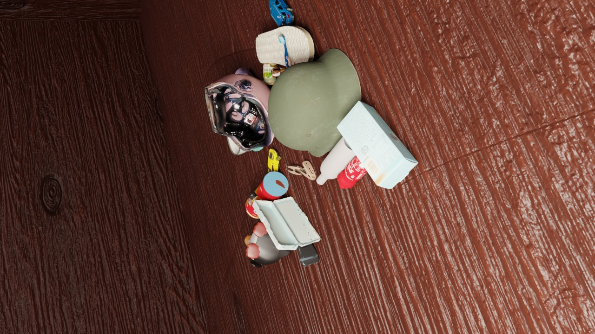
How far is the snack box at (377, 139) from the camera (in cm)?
83.0
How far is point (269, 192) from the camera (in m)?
1.347
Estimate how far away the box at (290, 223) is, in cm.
121.3
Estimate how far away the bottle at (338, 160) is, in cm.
99.4
